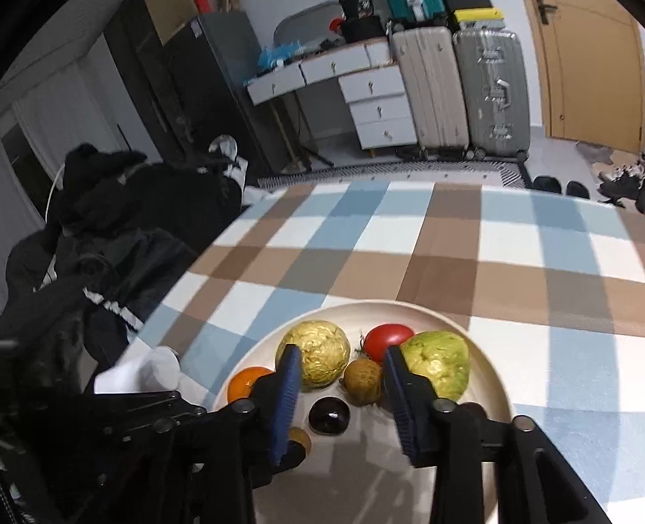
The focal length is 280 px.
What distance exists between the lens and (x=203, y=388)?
23.6 cm

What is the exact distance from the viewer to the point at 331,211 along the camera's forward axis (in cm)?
39.8

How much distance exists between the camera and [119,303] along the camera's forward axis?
540 mm

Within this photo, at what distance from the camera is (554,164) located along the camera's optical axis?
1186 millimetres

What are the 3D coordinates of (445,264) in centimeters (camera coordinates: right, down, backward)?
(11.8, 0.1, -24.9)

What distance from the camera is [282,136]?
7.206ft

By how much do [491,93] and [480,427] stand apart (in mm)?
1685

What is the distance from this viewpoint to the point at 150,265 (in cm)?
55.0

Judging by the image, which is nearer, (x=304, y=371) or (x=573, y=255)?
(x=304, y=371)

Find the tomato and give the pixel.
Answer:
(388, 341)

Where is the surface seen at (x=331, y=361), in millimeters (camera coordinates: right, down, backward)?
(5, 64, -171)

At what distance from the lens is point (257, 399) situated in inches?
3.24

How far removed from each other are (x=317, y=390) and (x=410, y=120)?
1.72 meters

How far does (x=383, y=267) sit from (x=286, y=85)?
72.90 inches

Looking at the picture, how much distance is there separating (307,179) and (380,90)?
82.0 cm

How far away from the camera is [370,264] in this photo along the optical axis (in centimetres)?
28.6

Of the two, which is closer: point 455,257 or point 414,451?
point 414,451
